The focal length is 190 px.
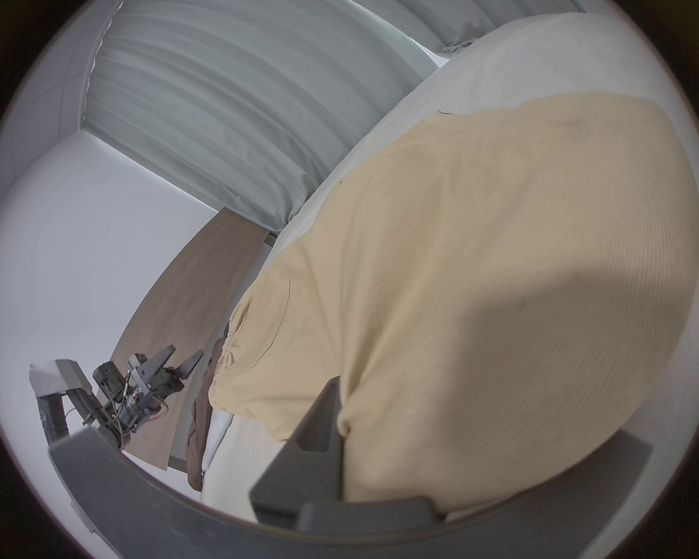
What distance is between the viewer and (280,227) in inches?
50.72

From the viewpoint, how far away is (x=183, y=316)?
0.716 meters

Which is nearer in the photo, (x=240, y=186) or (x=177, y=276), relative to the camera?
(x=177, y=276)

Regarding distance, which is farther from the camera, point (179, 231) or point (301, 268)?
point (179, 231)

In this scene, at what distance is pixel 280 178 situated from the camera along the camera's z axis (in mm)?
1043

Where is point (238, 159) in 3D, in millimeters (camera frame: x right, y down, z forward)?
(-681, -741, 940)

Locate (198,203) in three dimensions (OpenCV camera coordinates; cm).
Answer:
(-110.1, -56.4, 109.9)

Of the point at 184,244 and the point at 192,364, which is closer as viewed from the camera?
the point at 192,364

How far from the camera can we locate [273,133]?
0.843 m

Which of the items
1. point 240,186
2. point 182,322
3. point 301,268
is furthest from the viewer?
point 240,186

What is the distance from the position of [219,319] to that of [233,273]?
0.291 m

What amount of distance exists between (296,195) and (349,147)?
17.36 inches

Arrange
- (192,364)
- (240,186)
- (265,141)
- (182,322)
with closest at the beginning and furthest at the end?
(192,364)
(182,322)
(265,141)
(240,186)

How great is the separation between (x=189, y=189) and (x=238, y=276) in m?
0.795

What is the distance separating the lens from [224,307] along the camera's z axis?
0.874 metres

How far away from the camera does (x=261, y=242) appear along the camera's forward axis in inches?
47.99

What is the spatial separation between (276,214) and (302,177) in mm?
342

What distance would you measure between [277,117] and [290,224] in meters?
0.609

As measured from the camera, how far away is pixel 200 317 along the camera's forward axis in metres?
0.773

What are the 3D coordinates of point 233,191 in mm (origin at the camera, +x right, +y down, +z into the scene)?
(-788, -605, 1102)

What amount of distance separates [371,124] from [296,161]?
0.462 meters

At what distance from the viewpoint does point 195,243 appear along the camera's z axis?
2.999ft

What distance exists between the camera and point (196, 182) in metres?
0.993
